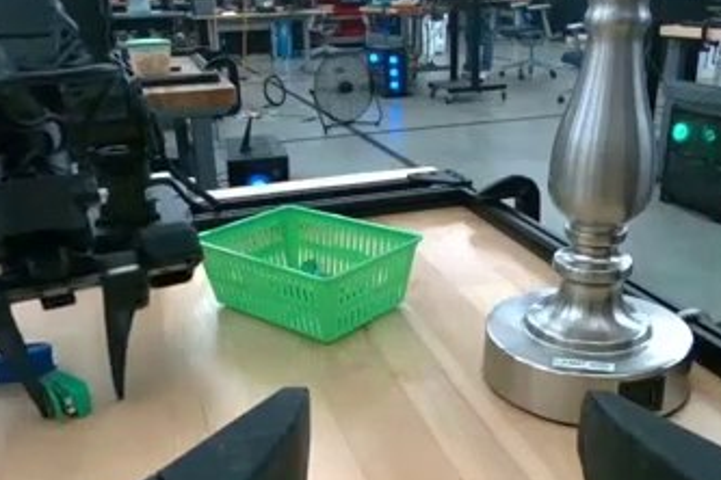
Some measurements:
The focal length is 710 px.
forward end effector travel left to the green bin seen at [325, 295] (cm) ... 35.6
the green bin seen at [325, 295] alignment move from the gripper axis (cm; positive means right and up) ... [-5.4, -10.5]
